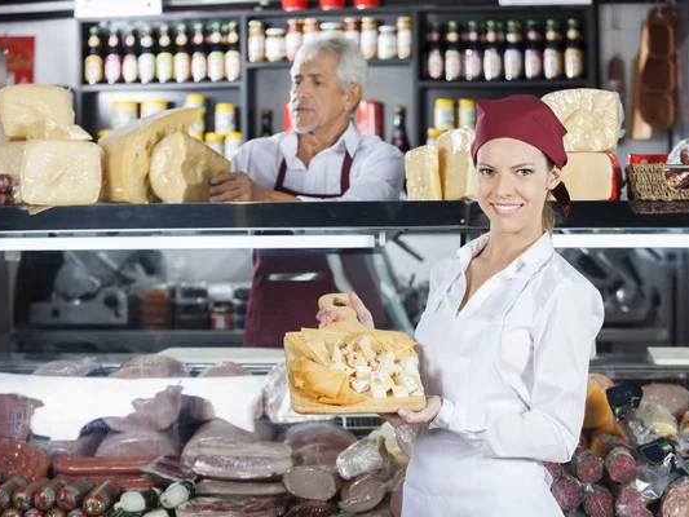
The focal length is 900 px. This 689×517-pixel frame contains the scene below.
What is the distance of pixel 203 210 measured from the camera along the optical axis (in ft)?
7.20

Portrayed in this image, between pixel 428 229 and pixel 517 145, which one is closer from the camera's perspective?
pixel 517 145

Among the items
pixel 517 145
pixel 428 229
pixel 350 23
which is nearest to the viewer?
pixel 517 145

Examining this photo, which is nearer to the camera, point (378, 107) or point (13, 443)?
point (13, 443)

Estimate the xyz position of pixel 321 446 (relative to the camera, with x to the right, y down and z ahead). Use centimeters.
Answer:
(-6, 49, 237)

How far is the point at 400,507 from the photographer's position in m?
2.19

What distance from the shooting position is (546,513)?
172 centimetres

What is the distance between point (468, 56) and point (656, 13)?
1.13 m

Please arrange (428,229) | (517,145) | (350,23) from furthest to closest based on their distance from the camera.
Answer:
(350,23)
(428,229)
(517,145)

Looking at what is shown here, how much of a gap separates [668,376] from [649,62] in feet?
10.7

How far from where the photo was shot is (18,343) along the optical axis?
251cm

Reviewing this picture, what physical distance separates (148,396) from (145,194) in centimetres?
54

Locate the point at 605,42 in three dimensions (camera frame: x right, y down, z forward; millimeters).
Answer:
(1593, -1321, 5503)

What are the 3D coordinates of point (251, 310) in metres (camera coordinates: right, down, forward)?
(-0.27, 0.15, 2.64)

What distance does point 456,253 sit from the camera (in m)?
1.92

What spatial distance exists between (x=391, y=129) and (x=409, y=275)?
9.84 ft

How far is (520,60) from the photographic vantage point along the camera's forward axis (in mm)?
5250

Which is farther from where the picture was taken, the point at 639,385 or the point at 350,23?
the point at 350,23

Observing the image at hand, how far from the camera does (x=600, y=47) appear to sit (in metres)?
5.49

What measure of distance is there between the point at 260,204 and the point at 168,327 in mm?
563

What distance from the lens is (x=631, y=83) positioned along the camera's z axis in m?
5.45

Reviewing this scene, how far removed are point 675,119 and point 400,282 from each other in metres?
3.43

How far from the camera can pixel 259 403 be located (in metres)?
2.44
